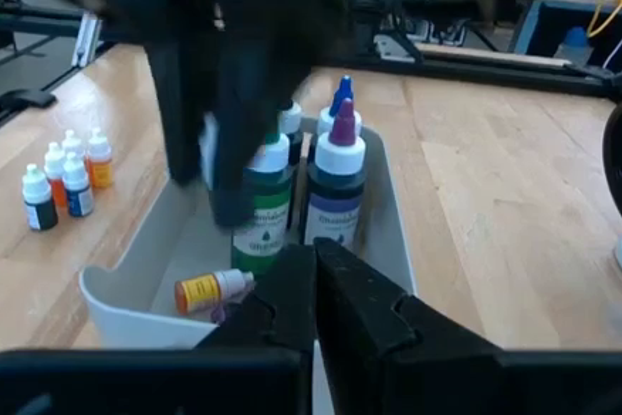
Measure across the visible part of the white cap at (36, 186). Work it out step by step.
Real size ~ 2.6 cm
Edge pixels: (36, 165), (36, 203)
Apparent size = 203 - 165 = 38 px
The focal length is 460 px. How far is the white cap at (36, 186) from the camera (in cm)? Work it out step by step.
Distance from the camera = focal length * real size / apparent size = 460 * 2.6 / 38 = 31.5 cm
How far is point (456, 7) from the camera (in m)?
0.150
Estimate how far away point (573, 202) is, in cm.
41.3
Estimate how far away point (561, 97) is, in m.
0.642
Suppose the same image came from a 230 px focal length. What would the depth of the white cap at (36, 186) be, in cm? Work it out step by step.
Distance from the camera = focal length * real size / apparent size = 230 * 2.6 / 38 = 15.7 cm
